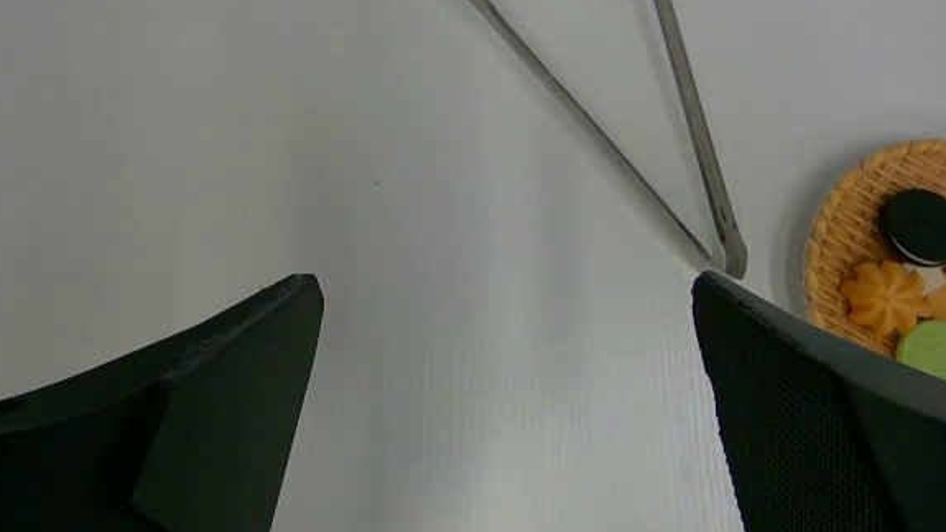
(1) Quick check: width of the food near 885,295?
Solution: Around 3.8 cm, I'd say.
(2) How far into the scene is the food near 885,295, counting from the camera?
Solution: Estimated at 34.9 cm.
